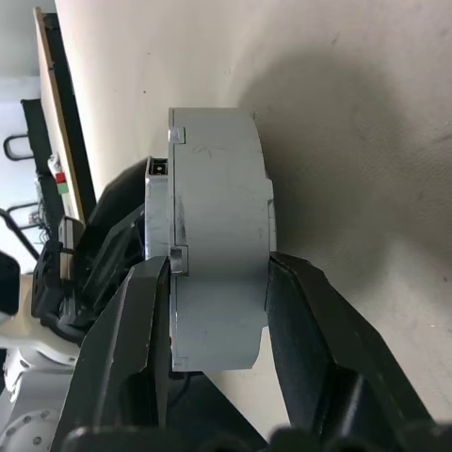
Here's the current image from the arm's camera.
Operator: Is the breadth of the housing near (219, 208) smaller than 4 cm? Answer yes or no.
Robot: yes
